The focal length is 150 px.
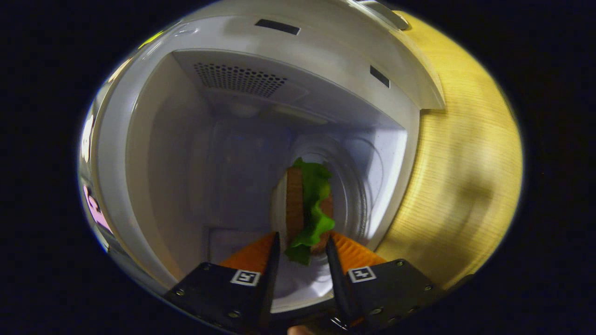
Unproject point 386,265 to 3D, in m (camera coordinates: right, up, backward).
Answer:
(0.048, -0.060, -0.055)

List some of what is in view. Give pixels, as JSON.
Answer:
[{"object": "glass turntable", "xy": [368, 186]}, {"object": "white microwave", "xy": [154, 140]}, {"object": "sandwich", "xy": [305, 204]}, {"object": "table", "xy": [465, 163]}]

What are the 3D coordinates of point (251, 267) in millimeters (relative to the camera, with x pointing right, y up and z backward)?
(-28, -64, -66)

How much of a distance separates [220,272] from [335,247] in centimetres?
8.3

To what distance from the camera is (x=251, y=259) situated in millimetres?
75

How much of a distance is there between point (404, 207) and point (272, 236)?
0.148m

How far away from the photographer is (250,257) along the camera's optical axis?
79mm

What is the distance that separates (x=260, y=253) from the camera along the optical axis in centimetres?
8.5

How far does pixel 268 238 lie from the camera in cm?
11.2

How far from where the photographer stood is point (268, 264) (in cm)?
7.2

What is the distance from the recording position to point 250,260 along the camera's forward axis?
75 mm

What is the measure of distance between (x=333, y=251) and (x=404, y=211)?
10.6 cm

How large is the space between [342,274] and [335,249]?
0.111 feet

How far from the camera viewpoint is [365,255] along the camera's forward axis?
0.259 feet

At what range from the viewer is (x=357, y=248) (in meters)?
0.091
